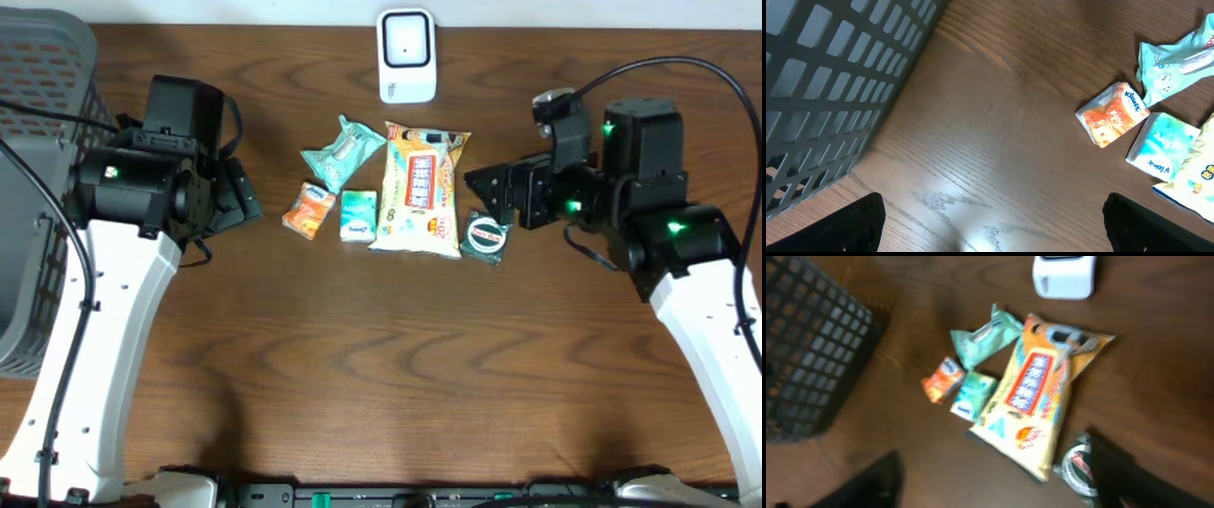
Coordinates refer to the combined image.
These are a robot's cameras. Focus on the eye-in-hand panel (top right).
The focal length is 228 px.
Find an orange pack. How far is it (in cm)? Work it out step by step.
Position in the image: (1113, 114)
Edge pixels: (1086, 131), (1138, 95)
Size in the image = sqrt((1138 - 1086)^2 + (131 - 95)^2) = 63 px
True size: about 7.5 cm
Depth = focal length * true size / size in the image = 228 * 7.5 / 63 = 27.1 cm
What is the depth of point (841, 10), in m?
0.146
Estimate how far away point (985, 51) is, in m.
0.317
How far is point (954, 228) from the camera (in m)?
0.326
